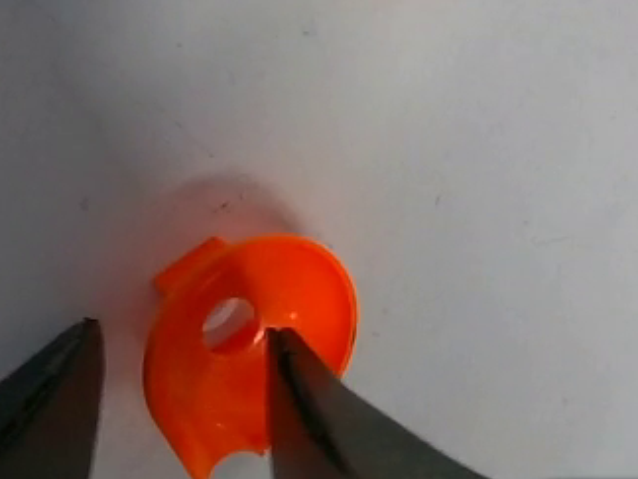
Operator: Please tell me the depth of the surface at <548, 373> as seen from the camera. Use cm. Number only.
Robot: 24.4
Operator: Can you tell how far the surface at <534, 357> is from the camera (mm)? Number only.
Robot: 237
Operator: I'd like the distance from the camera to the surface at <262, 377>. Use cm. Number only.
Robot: 16.4
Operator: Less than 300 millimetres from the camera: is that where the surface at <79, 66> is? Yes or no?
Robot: Yes
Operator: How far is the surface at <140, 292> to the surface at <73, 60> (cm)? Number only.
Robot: 4.8
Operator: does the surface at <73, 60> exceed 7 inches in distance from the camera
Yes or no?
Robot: No
